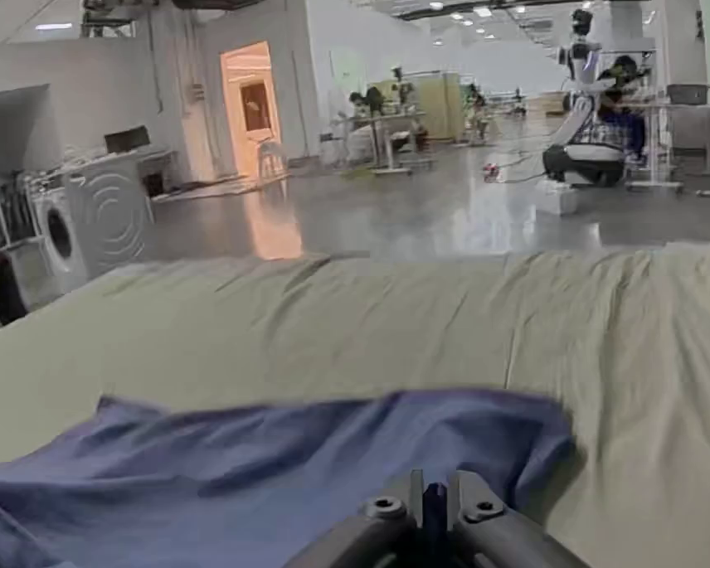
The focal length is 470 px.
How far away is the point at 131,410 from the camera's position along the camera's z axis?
23.46 inches

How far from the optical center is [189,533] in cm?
38.9

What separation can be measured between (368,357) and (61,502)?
428 millimetres

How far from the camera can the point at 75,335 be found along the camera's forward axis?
89.9cm

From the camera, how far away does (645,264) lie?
0.736m

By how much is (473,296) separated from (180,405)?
0.478 meters

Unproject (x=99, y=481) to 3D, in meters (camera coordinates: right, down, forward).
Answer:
(-0.295, 0.218, 0.459)

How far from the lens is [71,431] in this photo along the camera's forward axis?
56.3cm

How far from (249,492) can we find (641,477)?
369 mm

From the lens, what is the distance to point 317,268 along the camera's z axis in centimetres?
101.6

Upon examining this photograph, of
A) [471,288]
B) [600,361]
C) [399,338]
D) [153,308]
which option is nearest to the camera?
[600,361]

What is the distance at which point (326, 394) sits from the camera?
0.571 m

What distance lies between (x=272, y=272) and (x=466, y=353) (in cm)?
56.7

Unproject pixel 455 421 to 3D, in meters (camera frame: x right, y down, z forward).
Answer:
(0.098, 0.138, 0.448)

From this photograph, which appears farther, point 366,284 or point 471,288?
point 366,284

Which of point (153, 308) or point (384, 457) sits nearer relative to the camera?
point (384, 457)

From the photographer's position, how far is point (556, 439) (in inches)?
15.90

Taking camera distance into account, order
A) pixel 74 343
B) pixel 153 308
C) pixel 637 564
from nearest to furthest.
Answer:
pixel 637 564
pixel 74 343
pixel 153 308

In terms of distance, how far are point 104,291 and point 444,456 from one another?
3.513 feet

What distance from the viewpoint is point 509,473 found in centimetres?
37.9

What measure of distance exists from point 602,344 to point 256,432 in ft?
1.446

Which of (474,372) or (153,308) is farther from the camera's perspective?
(153,308)

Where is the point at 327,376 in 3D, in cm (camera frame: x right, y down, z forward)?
(-3.8, 12.0, 60.7)
